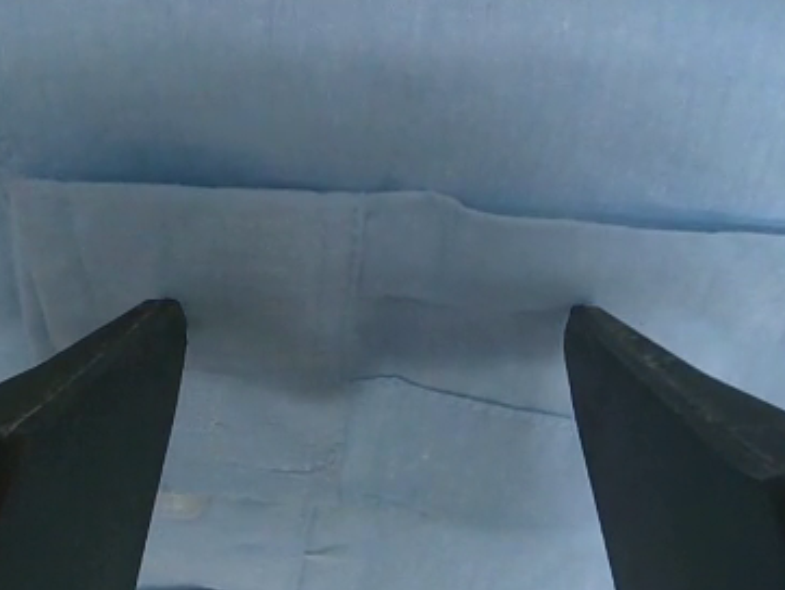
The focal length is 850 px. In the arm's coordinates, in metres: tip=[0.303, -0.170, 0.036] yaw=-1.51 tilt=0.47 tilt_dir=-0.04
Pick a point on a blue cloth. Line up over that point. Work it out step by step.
Blue cloth: at (384, 142)
Where the gripper would land: (370, 300)
Gap right in the picture ~ 0.003 m
Gap up in the picture ~ 0.030 m
Picture right, in the arm's axes = (cos(yaw), sin(yaw)) = (cos(-1.51), sin(-1.51)) = (0.061, -0.998)
Picture up, in the arm's axes = (-sin(yaw), cos(yaw)) = (0.998, 0.061)
Move = gap right * picture right + gap up * picture up = 0.003 * (0.061, -0.998) + 0.030 * (0.998, 0.061) = (0.030, -0.001) m
Goal = tip + move = (0.303, -0.170) + (0.030, -0.001) = (0.333, -0.171) m
Distance to move = sqrt(0.030**2 + (-0.001)**2) = 0.030 m
Lined up already (within 0.02 m)? 0.030 >= 0.02, so no
